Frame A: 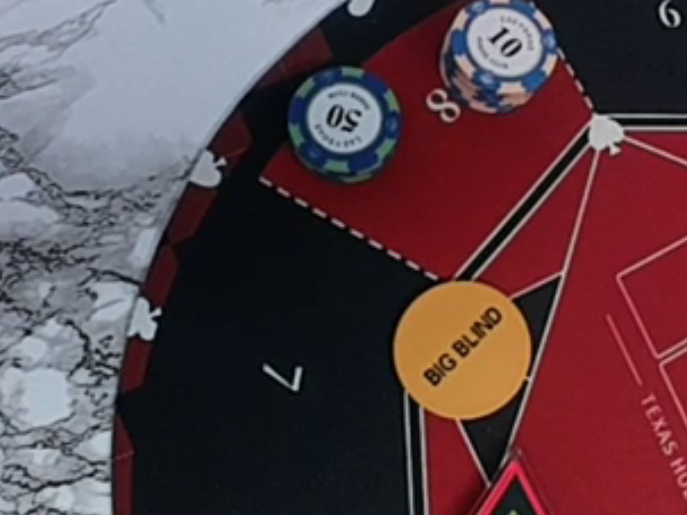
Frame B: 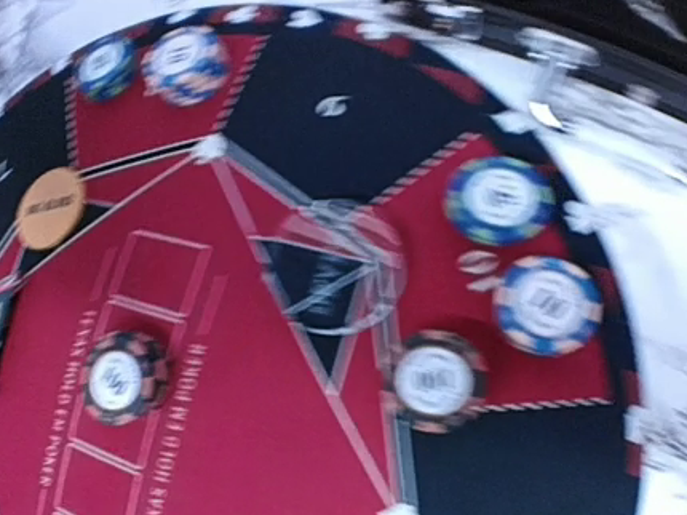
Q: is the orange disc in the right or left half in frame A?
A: right
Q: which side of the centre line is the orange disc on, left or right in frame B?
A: left
